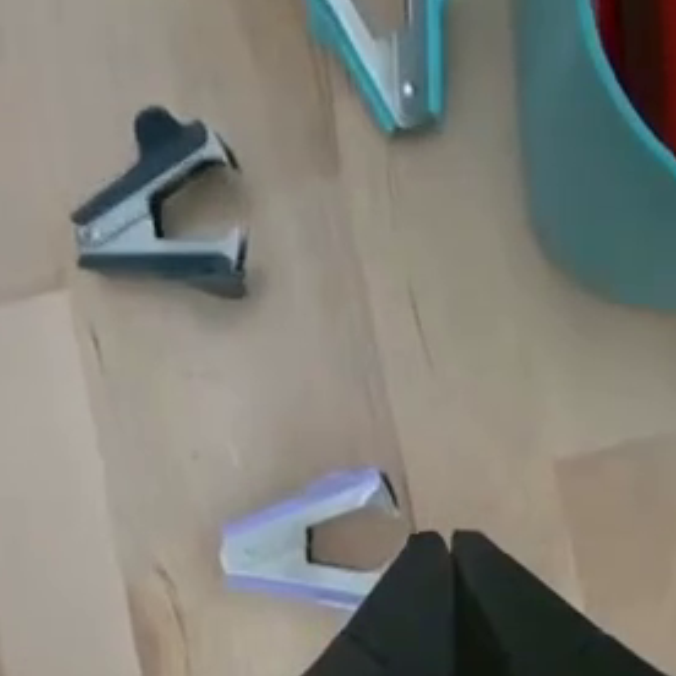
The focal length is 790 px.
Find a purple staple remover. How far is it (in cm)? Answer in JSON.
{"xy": [268, 564], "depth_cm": 23.6}
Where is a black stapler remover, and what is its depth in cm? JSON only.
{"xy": [126, 246], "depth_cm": 23.6}
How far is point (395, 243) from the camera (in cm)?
25.2
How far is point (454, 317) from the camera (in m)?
0.25
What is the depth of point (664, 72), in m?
0.20
